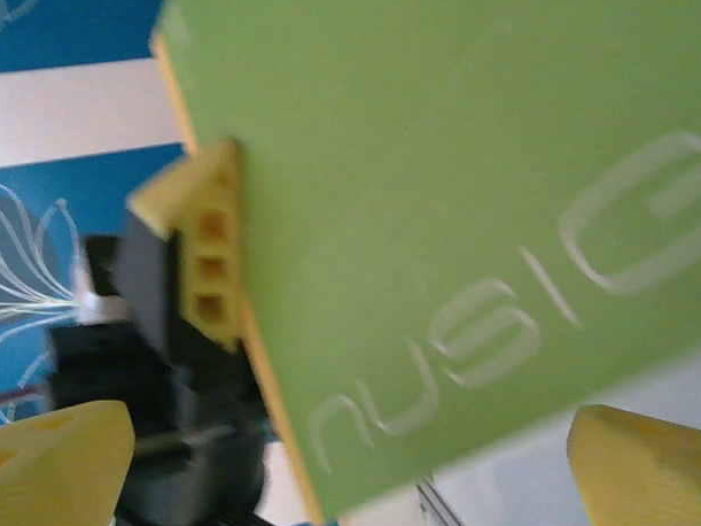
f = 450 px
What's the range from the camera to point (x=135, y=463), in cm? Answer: It's about 12.8 centimeters away.
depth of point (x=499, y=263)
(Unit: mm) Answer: About 81 millimeters from the camera.
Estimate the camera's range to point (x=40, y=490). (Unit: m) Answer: 0.068 meters.
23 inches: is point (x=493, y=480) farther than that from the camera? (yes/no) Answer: No
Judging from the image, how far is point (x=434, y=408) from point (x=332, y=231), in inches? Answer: Around 1.9 inches.
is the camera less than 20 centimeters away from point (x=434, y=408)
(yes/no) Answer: Yes
